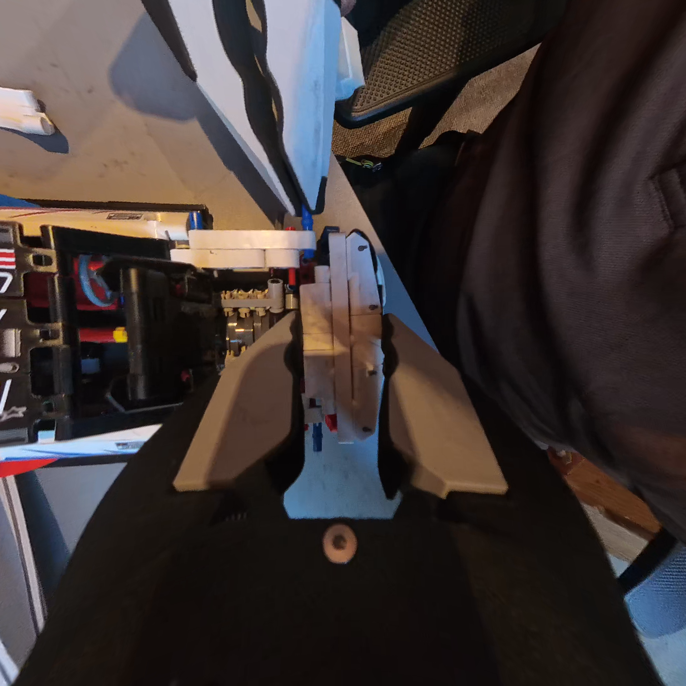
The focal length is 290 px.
camera depth of the chair at (427, 55) = 19.8 cm.
estimated depth of the pin at (306, 222) = 13.9 cm.
deeper object, the beam at (252, 241) vs the table at (93, 93) = The table.
